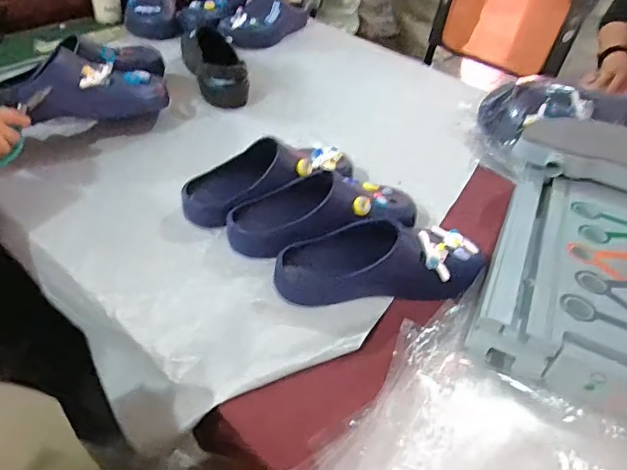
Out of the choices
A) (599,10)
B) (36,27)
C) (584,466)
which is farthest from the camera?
(599,10)

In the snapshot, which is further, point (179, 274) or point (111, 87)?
point (111, 87)

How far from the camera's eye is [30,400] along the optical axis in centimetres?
38.5

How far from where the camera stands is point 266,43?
1.196m

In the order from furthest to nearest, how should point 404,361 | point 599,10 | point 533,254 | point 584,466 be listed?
1. point 599,10
2. point 533,254
3. point 404,361
4. point 584,466

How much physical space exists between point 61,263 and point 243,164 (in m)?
0.273

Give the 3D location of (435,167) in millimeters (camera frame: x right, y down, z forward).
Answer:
(227, -126, 891)

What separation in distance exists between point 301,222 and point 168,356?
0.231 metres

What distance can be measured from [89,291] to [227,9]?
89.4 cm

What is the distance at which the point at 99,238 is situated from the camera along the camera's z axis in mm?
646

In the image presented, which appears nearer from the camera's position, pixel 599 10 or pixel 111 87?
pixel 111 87

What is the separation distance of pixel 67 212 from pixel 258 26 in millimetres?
728

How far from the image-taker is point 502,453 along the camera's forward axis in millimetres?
413

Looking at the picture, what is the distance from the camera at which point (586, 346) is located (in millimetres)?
486

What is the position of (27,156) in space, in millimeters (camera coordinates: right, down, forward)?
(-483, -133, 807)

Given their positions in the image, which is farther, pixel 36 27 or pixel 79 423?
pixel 36 27

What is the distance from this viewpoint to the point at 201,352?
0.522 meters

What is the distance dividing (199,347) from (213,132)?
1.535 feet

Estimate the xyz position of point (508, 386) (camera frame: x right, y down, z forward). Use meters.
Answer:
(0.193, 0.151, 0.473)

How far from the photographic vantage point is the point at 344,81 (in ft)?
3.598

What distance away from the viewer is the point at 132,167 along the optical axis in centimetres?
75.1

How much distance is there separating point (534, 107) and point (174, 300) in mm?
740

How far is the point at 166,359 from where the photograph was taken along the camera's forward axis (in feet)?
1.719
